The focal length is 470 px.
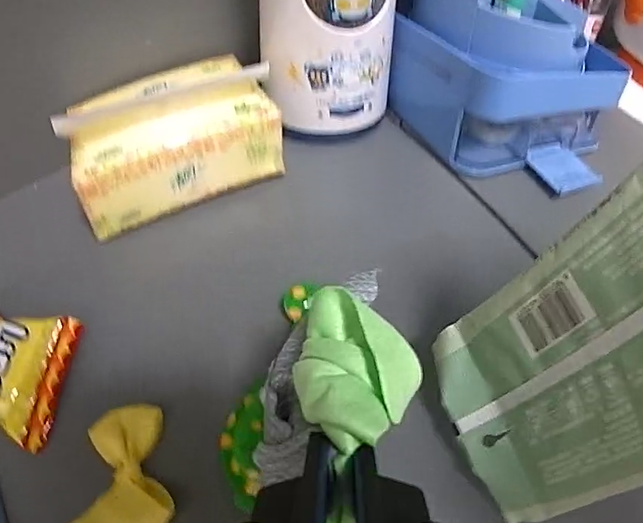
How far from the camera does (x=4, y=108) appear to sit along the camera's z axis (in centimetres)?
23.7

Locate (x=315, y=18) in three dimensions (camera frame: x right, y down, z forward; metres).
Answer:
(-0.005, -0.137, 0.237)

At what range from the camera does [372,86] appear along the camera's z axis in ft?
0.924

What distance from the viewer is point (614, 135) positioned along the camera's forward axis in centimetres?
34.7

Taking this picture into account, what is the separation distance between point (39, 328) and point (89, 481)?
7.5 cm

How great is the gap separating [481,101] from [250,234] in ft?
0.492

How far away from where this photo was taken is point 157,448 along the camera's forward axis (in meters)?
0.175

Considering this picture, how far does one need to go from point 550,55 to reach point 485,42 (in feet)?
0.136

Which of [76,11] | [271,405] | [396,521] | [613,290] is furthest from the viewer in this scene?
[76,11]

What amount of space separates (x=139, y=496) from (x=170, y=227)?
14.9 centimetres

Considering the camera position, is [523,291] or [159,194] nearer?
[523,291]

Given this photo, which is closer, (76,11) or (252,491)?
(252,491)

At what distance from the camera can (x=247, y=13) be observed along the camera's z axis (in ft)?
0.940

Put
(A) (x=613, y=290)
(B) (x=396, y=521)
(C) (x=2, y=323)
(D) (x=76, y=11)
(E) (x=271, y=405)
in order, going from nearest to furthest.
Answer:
(B) (x=396, y=521), (A) (x=613, y=290), (E) (x=271, y=405), (C) (x=2, y=323), (D) (x=76, y=11)

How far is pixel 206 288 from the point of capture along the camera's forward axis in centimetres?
22.8

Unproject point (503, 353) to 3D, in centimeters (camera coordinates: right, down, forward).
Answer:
(6.5, 3.1, 15.5)

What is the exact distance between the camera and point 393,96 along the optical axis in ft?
1.044

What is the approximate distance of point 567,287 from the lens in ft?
0.435

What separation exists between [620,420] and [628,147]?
32.1 cm

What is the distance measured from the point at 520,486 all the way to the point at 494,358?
0.050 metres

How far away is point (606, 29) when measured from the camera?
39.3 cm

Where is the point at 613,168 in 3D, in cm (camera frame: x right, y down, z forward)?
(22.8, -8.2, 31.3)

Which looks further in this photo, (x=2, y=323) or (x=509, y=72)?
(x=509, y=72)
